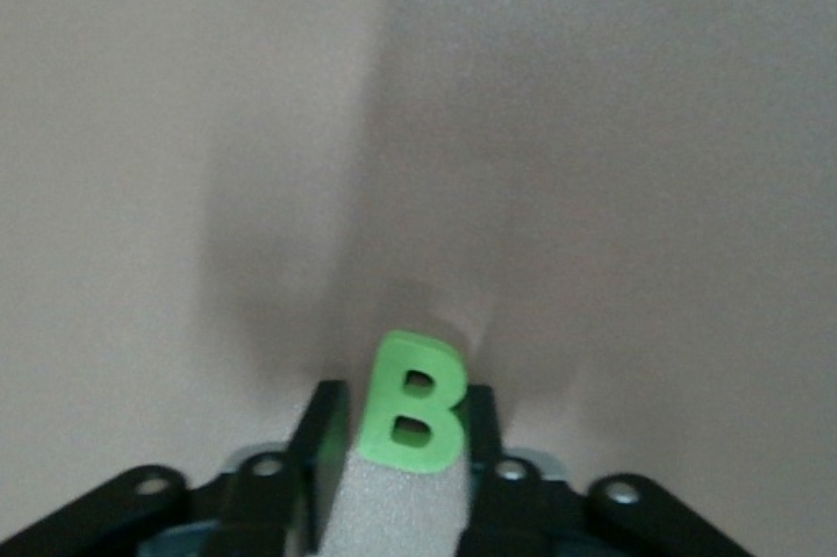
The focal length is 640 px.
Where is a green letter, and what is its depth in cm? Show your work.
Position in the image: (411, 431)
Endpoints: (404, 468), (433, 339)
Size in pixels = √((433 − 404)² + (468 − 339)²) = 132 px
Physical size ≈ 3.1 cm
Depth = focal length × physical size / size in pixels = 640 × 3.1 / 132 = 15.0 cm
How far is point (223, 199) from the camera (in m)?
0.158
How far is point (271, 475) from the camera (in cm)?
11.4
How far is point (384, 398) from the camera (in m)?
0.149
